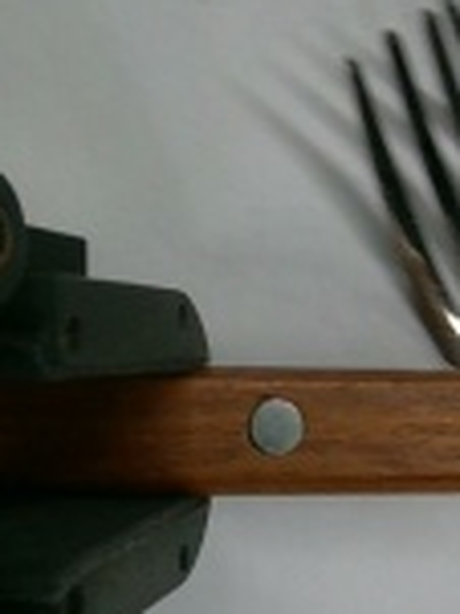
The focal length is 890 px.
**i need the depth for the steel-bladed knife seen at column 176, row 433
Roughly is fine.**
Around 9 centimeters.

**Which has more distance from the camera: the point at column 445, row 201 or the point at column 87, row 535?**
The point at column 445, row 201.

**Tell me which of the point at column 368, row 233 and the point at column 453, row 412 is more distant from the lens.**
The point at column 368, row 233.

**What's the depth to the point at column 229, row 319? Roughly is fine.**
Around 12 centimeters.

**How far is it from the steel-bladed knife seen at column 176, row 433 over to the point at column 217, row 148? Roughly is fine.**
Around 5 centimeters.

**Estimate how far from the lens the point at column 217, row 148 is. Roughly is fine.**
Around 12 centimeters.

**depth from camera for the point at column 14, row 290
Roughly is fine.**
Around 7 centimeters.

